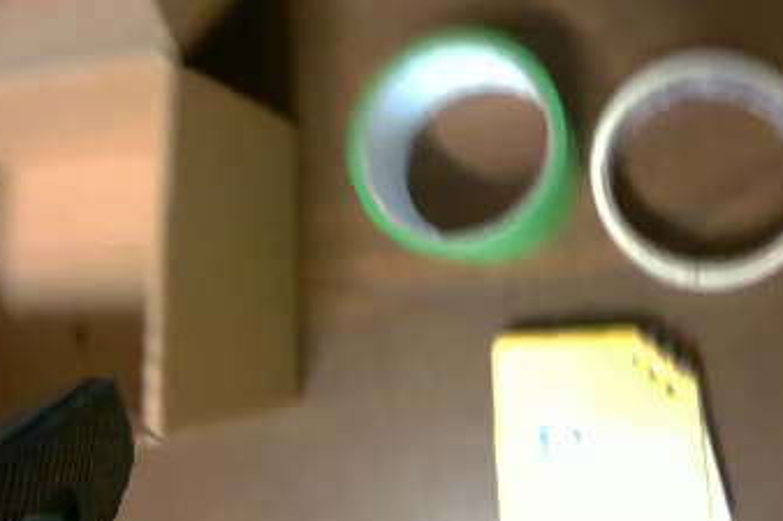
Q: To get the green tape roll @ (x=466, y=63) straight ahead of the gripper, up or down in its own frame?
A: Go down.
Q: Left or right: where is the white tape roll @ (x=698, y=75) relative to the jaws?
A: Confirmed: right.
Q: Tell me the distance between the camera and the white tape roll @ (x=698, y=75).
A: I'd estimate 314 mm.
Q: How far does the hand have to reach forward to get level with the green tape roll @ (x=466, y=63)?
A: The green tape roll @ (x=466, y=63): 226 mm.
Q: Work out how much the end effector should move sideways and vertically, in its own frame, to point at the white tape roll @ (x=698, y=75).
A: Shift 91 mm right and 29 mm down.
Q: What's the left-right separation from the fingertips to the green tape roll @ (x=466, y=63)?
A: Estimate: 6 mm left.
